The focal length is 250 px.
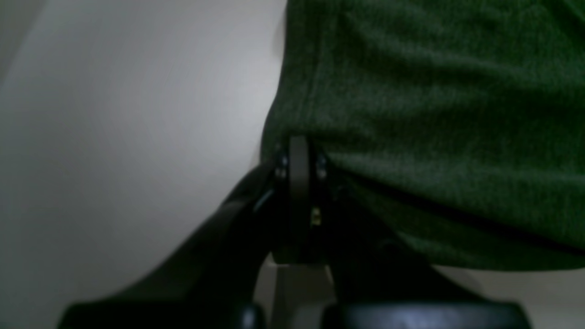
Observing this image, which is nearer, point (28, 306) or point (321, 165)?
point (321, 165)

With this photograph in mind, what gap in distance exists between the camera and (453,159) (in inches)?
4.53

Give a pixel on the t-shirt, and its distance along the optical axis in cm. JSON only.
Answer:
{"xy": [434, 114], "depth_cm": 11.6}

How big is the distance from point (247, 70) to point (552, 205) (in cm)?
15.1

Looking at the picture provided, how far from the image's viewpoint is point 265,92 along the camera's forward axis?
0.410 feet

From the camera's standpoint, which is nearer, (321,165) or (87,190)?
(321,165)

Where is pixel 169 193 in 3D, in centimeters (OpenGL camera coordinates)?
(-6.4, -1.4, -12.5)

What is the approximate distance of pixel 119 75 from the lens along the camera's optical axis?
0.440ft

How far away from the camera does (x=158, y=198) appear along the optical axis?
4.93 inches

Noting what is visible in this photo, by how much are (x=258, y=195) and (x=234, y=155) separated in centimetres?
5.0

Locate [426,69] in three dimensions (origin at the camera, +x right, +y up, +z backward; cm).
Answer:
(6.2, 4.7, -11.8)

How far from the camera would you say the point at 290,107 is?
4.87 inches

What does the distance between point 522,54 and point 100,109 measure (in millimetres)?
217

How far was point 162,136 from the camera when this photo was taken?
0.128 meters

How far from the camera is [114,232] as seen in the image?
0.125 m

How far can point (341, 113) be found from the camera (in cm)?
12.0

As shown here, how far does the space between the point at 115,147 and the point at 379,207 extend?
13.9 centimetres
